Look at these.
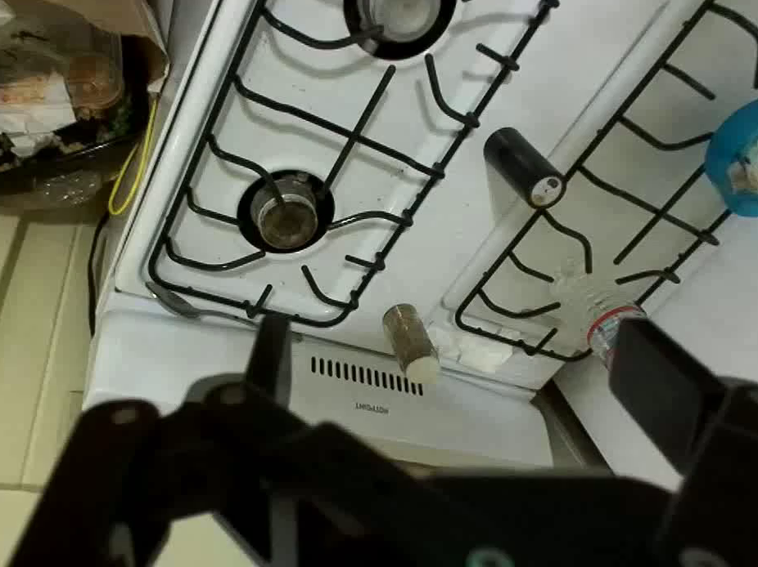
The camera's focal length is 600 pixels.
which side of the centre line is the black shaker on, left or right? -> right
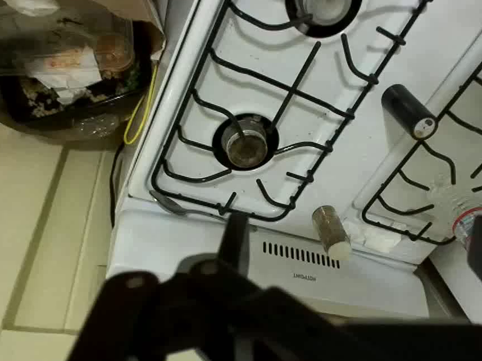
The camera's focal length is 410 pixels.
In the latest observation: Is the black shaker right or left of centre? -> right
